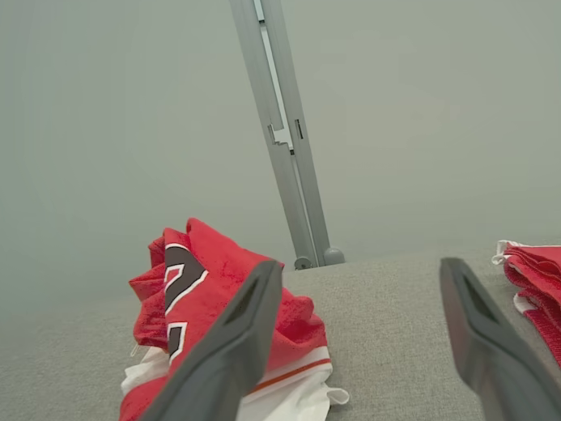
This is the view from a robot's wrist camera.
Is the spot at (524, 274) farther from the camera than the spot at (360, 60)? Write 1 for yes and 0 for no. 0
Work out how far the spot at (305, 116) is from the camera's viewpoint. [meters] Approximately 0.611 metres.
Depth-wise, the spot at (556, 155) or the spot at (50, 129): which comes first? Closer: the spot at (556, 155)
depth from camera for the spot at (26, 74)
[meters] 0.685 metres, roughly.
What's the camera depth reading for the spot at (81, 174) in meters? The spot at (81, 174) sits about 0.713 metres away.
